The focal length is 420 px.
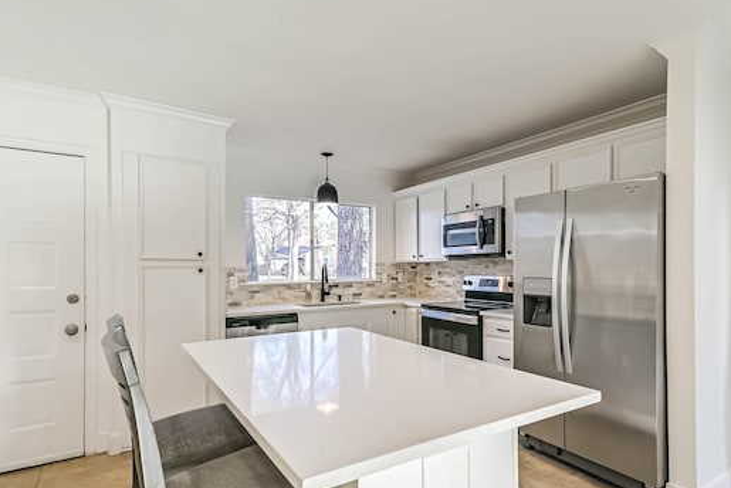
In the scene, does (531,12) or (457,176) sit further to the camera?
(457,176)

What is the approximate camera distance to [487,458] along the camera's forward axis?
128 centimetres

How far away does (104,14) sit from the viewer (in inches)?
78.3

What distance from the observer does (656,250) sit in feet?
6.80

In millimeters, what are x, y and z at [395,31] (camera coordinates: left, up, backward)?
(-150, 1028, -2071)

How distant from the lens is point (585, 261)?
93.8 inches

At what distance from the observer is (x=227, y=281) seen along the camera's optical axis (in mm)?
4131

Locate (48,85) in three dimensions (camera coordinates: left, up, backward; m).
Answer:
(1.99, 0.99, -2.78)

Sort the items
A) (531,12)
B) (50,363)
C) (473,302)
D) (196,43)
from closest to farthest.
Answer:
1. (531,12)
2. (196,43)
3. (50,363)
4. (473,302)

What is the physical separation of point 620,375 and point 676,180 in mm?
1057

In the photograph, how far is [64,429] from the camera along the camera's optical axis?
280 centimetres

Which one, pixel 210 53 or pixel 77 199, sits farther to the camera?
pixel 77 199

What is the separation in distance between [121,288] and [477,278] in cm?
301

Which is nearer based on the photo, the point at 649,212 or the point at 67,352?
the point at 649,212

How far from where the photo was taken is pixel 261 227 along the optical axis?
4394mm

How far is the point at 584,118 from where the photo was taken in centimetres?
320

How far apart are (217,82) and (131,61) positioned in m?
0.46

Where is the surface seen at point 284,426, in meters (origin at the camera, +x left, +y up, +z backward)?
(0.20, -0.46, -1.05)

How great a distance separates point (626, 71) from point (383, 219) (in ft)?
10.0

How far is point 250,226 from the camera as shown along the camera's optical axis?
171 inches

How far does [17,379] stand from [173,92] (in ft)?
6.77

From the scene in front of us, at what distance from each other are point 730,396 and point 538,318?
106 cm

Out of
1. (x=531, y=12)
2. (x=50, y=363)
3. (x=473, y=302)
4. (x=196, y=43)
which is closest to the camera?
(x=531, y=12)
